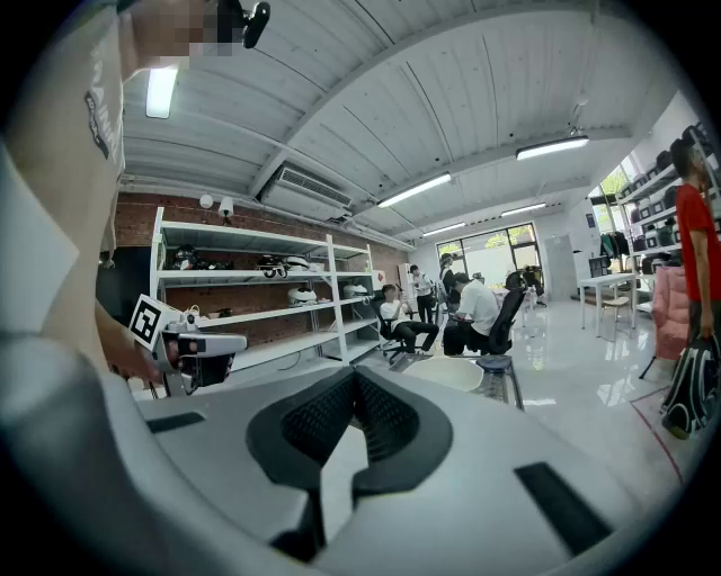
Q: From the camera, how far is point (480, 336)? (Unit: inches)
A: Around 59.7 inches.
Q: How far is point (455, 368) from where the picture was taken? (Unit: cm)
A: Around 64.0 centimetres.
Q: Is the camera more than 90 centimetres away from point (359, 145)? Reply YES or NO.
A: YES.
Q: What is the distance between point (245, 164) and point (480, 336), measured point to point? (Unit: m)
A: Around 3.447 metres.
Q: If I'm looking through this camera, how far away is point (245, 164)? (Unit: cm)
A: Around 167.6 centimetres.
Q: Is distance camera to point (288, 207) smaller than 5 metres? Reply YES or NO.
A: YES.
